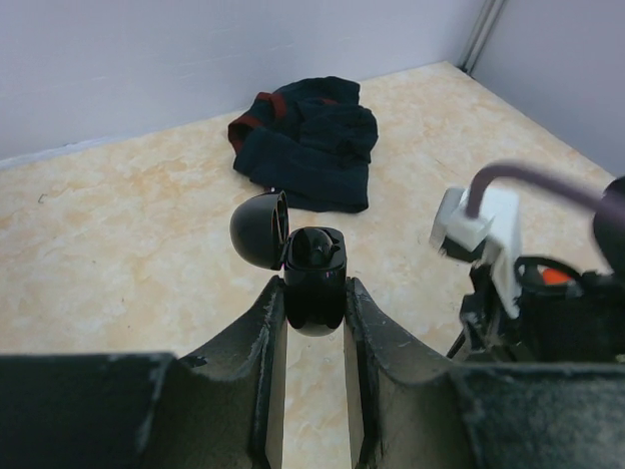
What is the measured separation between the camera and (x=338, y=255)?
12.6 centimetres

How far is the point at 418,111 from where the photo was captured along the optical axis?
0.702m

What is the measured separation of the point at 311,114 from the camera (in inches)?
21.64

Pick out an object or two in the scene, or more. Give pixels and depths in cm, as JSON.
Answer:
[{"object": "black charging case", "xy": [313, 281], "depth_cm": 11.9}]

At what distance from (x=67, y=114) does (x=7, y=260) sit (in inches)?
7.81

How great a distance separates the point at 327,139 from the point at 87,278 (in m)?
0.332

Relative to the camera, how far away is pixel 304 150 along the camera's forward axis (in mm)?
514

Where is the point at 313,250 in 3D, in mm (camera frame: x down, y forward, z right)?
(5, 122, 0)

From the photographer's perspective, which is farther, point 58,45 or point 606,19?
point 606,19

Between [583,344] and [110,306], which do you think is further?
[110,306]

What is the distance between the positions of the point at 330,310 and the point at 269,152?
1.343ft

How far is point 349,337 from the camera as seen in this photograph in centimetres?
12.6

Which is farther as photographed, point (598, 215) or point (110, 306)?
point (110, 306)

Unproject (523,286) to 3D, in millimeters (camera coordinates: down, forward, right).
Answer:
(33, 246, 134)

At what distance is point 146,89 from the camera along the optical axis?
52.9 cm

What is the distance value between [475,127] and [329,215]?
14.46 inches

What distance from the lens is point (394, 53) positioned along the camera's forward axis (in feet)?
2.455

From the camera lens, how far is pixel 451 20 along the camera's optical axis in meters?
0.769
